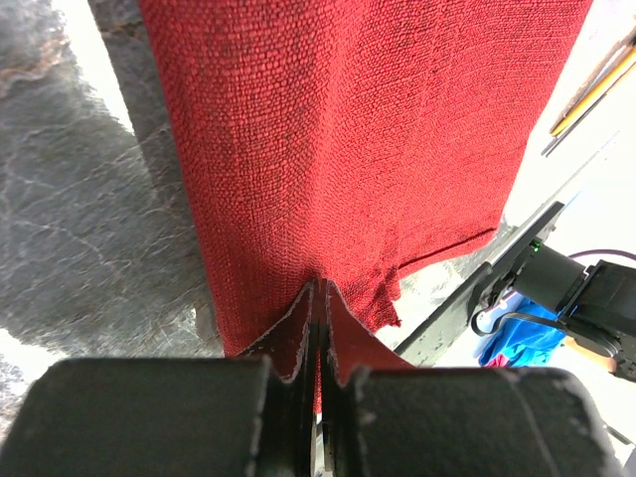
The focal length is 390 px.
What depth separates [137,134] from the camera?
77 mm

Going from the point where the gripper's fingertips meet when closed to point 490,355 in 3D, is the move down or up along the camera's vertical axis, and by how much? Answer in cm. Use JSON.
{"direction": "down", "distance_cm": 20.4}

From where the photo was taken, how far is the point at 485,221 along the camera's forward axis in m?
0.224

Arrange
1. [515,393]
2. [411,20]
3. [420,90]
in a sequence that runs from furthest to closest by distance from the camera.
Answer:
[420,90], [411,20], [515,393]

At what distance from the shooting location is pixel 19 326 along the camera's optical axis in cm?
8.0

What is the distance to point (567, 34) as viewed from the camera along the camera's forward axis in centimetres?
14.7

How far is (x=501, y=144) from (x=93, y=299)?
17.3 centimetres

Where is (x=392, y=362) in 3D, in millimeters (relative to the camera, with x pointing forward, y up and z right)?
(80, -25, 14)

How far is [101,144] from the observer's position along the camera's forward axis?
73mm

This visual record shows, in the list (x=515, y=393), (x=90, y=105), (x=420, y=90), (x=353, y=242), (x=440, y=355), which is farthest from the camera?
(x=440, y=355)

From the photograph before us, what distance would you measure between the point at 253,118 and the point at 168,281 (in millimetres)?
49

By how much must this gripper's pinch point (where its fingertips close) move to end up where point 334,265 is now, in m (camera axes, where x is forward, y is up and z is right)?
(0.004, 0.008, 0.006)

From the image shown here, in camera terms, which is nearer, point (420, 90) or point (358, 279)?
point (420, 90)

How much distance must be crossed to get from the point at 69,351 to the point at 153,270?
0.087ft

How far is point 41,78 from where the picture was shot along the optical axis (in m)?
0.062

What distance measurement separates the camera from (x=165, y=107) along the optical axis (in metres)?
0.078

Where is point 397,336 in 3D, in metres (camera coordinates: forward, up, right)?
(0.286, -0.071, 0.055)

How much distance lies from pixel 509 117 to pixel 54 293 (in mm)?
176

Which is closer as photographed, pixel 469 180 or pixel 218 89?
pixel 218 89

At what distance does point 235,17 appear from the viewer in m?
0.068

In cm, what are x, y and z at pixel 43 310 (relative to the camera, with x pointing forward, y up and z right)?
(8.2, -1.5, -6.0)

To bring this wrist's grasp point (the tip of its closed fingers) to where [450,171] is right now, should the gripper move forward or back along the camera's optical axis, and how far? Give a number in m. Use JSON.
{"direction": "forward", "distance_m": 0.026}

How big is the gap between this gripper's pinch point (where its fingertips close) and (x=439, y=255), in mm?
100

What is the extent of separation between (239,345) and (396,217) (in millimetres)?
85

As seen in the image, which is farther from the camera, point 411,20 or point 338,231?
point 338,231

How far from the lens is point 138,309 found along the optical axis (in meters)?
0.100

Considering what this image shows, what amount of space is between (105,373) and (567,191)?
0.581 metres
